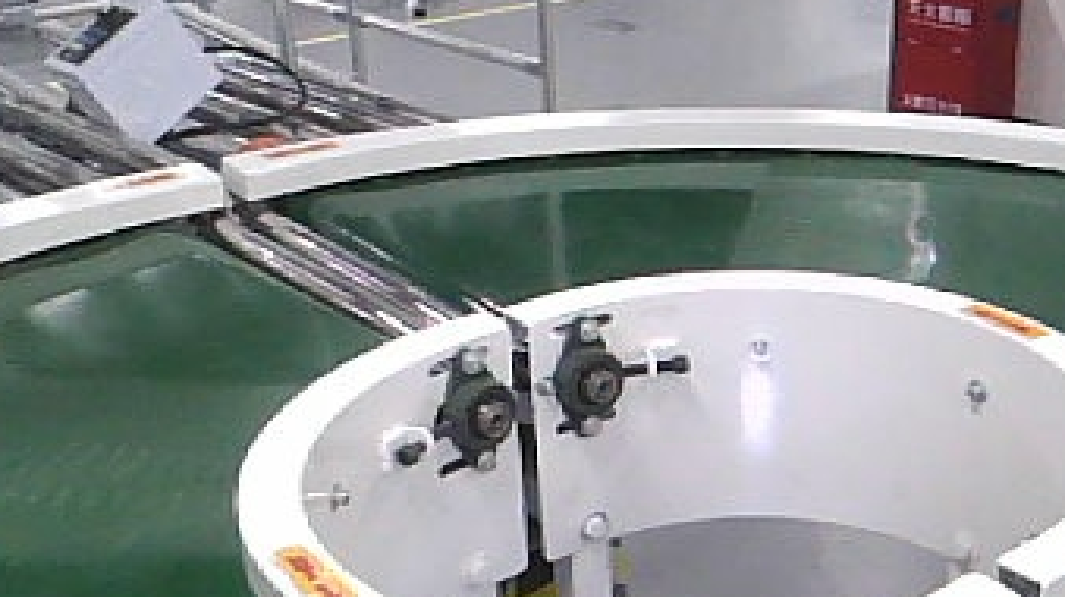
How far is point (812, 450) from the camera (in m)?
1.391
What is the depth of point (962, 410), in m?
1.292
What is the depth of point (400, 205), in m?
1.754
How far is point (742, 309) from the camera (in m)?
1.340
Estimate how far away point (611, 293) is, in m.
1.324
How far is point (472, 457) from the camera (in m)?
1.246
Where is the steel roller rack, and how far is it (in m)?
(158, 1), 2.036 m
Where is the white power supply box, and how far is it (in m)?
(139, 61), 1.995 m
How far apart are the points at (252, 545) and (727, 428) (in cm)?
51.8
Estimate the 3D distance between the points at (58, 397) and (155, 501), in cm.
24.2
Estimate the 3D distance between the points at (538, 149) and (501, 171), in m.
0.051
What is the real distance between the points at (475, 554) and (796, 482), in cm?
29.9
